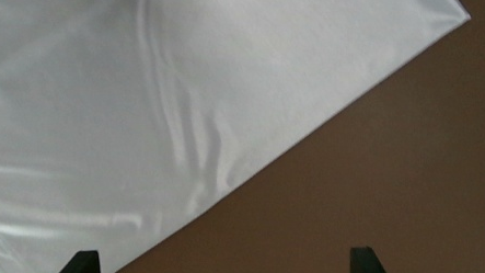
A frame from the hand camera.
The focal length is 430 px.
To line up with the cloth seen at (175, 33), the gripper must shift left.
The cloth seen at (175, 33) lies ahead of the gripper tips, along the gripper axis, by 37.0 centimeters.
